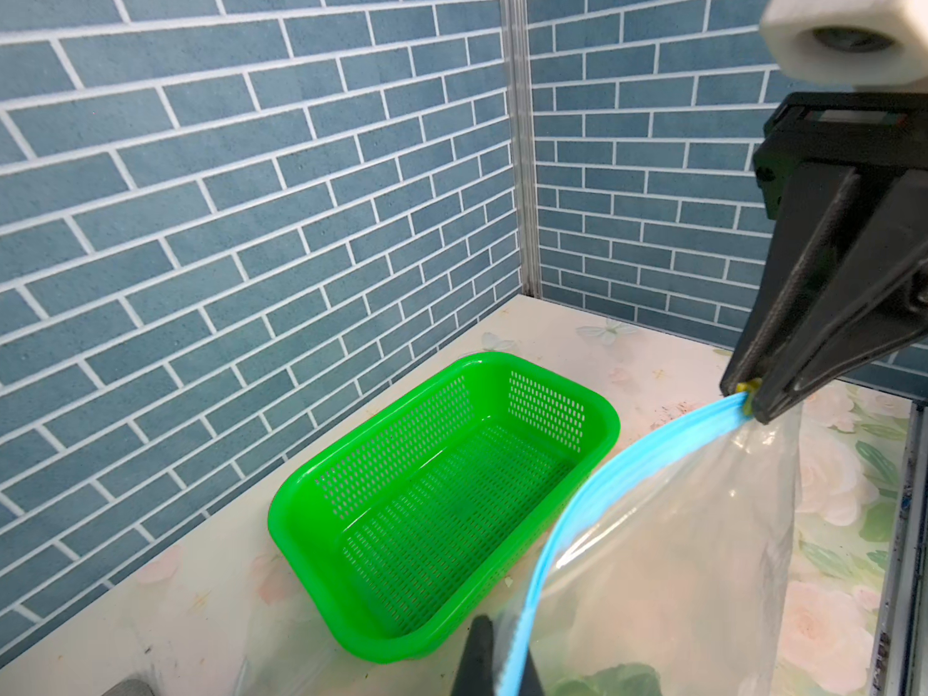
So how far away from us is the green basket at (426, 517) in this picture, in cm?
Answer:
53.4 cm
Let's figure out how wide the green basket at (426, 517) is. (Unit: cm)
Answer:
35.5 cm
